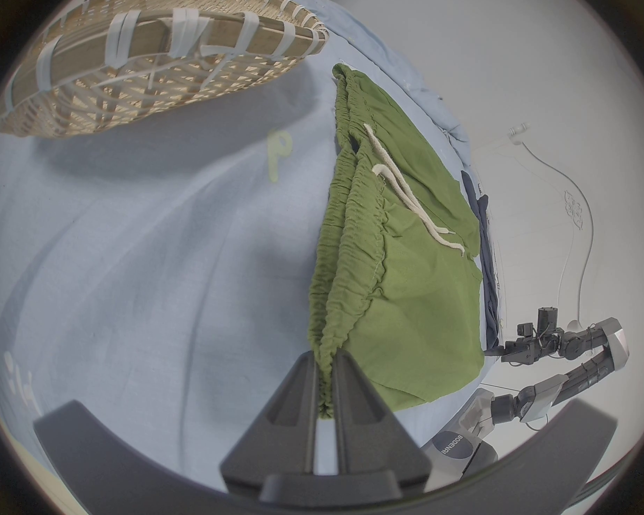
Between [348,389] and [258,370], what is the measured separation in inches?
2.19

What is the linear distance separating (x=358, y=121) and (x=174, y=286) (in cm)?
19.7

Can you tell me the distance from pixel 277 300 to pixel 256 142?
0.11m

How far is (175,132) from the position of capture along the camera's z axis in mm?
82

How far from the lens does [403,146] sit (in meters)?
0.18

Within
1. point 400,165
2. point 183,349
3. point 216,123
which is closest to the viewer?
point 183,349

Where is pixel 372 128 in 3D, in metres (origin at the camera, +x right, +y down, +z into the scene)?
(0.050, -0.129, 0.154)

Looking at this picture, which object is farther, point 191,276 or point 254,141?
point 254,141

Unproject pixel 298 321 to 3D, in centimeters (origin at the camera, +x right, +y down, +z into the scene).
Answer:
(-1.5, 4.0, 11.0)

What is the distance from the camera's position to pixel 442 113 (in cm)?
55.7

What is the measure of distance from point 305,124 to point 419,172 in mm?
141

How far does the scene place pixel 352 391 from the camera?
0.201 ft

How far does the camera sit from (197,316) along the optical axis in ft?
0.26

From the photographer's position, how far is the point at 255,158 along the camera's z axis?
0.11 m

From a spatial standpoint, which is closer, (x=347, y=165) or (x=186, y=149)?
(x=186, y=149)

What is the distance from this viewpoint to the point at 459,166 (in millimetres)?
622

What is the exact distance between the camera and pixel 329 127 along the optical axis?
164 millimetres

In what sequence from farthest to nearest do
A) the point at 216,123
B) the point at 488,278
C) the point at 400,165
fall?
the point at 488,278
the point at 400,165
the point at 216,123

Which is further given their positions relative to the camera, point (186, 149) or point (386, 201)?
point (386, 201)

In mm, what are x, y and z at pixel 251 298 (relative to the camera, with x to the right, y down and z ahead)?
(-40, 23, 97)

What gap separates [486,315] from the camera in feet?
1.44

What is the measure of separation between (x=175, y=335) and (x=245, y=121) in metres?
0.15

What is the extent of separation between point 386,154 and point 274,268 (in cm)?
13.9
